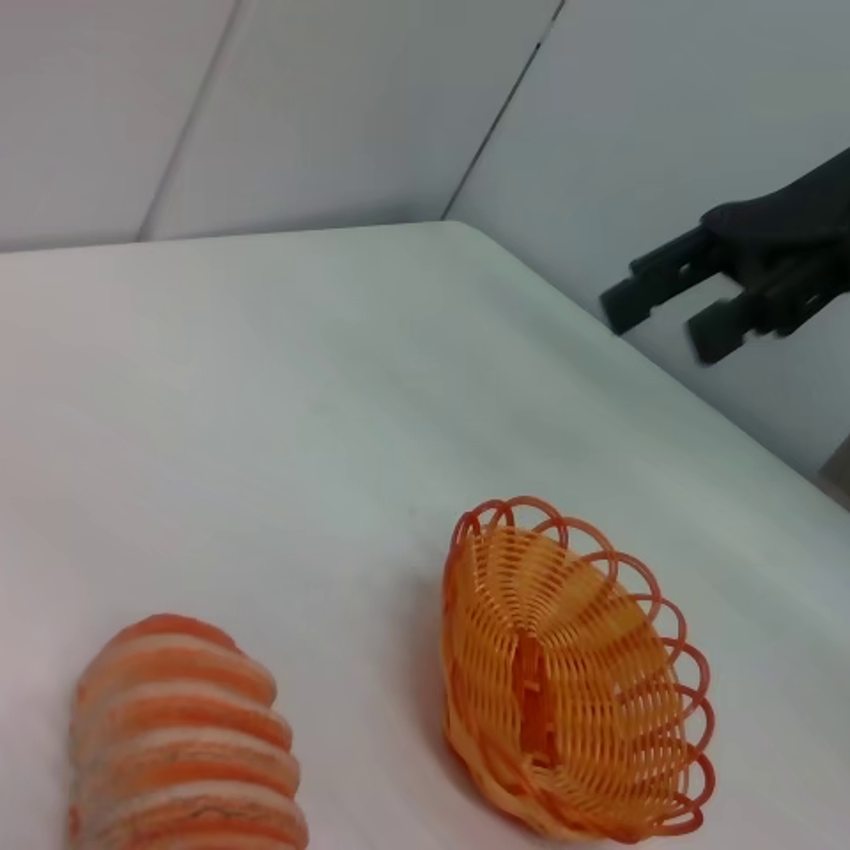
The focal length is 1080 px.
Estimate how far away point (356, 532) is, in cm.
51.8
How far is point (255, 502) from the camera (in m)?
0.50
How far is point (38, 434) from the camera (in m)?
0.46
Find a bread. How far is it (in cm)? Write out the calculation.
Pixel: (177, 746)
Edge pixels: (69, 732), (291, 732)
Apparent size = 291 - 69 = 222 px
Real size ≈ 6.5 cm
Distance = focal length * real size / apparent size = 1080 * 6.5 / 222 = 31.6 cm
